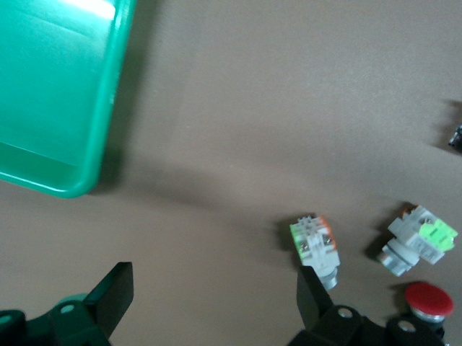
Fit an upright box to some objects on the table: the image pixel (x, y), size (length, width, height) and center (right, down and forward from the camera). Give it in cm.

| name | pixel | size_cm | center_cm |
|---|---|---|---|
| white electrical switch component | [418, 233] | [6.1, 4.0, 2.9] | [16.3, 6.2, 25.0] |

